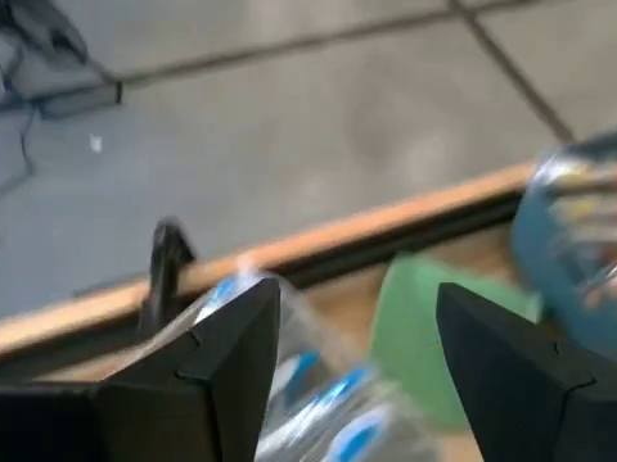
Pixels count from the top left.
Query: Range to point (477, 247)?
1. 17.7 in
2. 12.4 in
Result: 2. 12.4 in
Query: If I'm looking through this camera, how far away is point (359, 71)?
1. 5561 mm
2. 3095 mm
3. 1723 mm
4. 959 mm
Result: 3. 1723 mm
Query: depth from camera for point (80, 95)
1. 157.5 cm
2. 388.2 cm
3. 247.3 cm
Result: 1. 157.5 cm
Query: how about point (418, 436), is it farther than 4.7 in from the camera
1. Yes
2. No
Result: 1. Yes
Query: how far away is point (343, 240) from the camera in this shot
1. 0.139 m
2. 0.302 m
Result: 2. 0.302 m
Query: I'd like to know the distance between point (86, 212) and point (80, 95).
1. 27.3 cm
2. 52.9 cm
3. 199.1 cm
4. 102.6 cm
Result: 2. 52.9 cm
